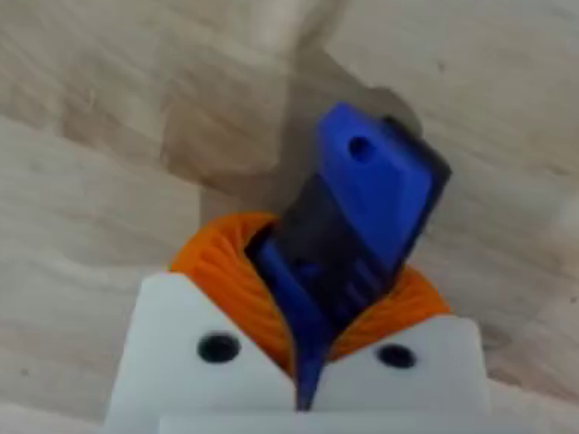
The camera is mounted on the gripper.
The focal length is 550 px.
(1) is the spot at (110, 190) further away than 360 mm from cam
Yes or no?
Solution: No.
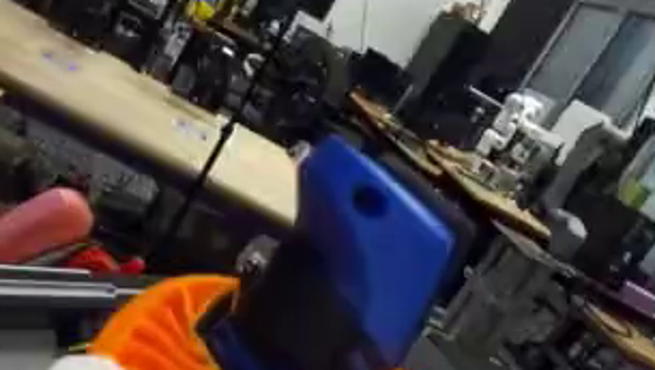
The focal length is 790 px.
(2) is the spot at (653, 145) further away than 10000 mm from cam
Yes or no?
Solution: No.
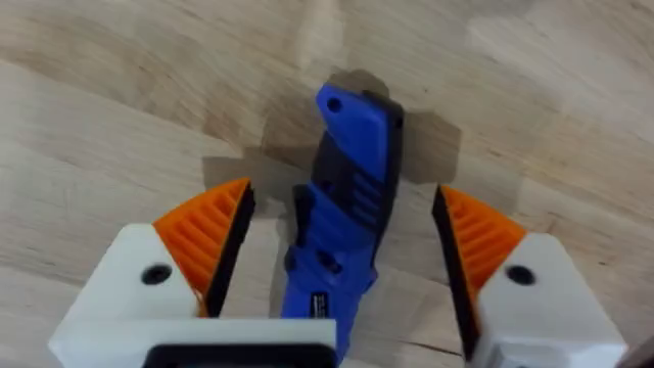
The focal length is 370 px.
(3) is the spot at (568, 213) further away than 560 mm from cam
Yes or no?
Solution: No.
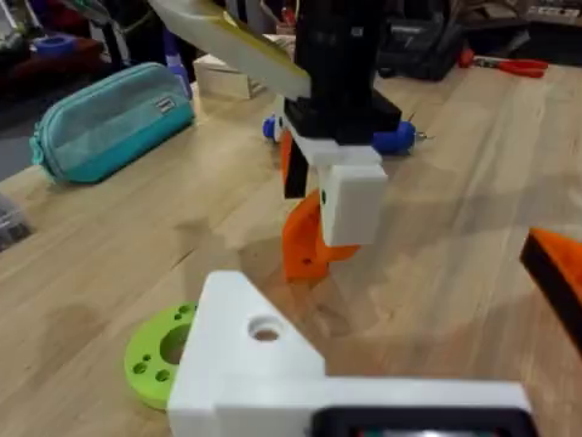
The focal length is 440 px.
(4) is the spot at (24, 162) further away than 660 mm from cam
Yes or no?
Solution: Yes.
